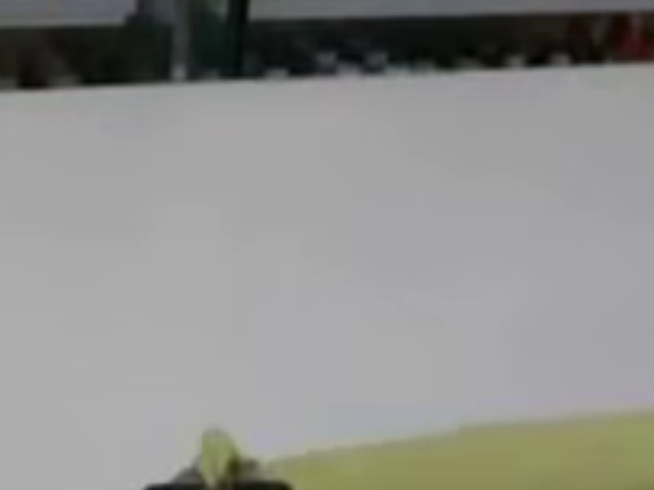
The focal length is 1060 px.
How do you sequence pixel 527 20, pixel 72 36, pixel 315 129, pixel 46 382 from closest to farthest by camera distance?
pixel 46 382
pixel 315 129
pixel 72 36
pixel 527 20

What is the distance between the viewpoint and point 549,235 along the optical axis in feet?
1.550

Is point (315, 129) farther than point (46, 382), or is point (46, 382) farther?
point (315, 129)

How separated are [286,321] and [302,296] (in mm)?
21

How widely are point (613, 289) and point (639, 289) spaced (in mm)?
11

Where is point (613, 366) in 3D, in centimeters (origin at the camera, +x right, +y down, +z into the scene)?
(9.6, 4.1, 38.2)

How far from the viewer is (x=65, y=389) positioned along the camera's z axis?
31.6 cm

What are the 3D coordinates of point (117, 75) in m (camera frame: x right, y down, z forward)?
(-0.229, -0.184, 1.128)

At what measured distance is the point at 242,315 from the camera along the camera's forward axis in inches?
14.65

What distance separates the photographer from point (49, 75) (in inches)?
46.97

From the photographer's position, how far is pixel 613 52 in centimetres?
158.8

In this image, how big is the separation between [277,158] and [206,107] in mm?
68

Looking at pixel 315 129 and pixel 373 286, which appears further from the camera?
pixel 315 129

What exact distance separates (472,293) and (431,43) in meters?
1.122

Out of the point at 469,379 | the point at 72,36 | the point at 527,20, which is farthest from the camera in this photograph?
the point at 527,20

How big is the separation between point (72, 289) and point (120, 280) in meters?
0.020

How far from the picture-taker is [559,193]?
514 mm

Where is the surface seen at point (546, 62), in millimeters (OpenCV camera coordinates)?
(297, -254, 1539)

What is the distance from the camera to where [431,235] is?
1.492ft

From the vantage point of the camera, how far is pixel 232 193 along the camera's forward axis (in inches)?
18.16

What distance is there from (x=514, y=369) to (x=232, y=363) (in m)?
0.097

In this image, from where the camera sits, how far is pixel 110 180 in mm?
456

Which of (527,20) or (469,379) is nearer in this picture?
(469,379)
